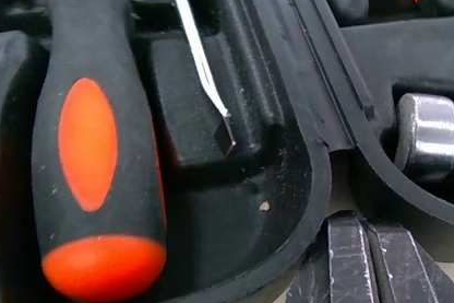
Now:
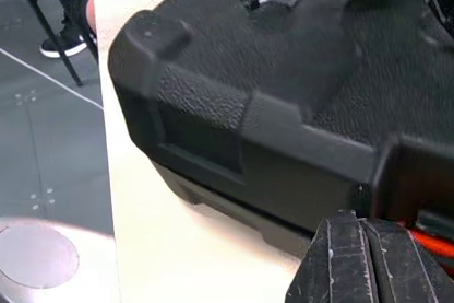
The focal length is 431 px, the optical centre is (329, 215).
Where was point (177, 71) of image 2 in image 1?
out of view
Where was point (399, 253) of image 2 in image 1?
on the gripper
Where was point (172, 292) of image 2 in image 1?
out of view
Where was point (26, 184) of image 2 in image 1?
out of view
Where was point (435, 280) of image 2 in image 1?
on the gripper
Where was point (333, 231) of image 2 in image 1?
on the gripper
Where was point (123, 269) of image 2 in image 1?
out of view
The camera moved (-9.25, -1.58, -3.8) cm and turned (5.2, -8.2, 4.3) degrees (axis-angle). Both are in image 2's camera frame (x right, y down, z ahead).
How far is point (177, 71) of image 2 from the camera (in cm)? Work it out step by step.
Same point in image 1: out of view, so can't triangulate
Depth by eye ≈ 12.4 cm
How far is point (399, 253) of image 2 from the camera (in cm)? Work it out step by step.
Same point in image 1: it moves with the camera, so can't triangulate
Depth by eye ≈ 8.1 cm
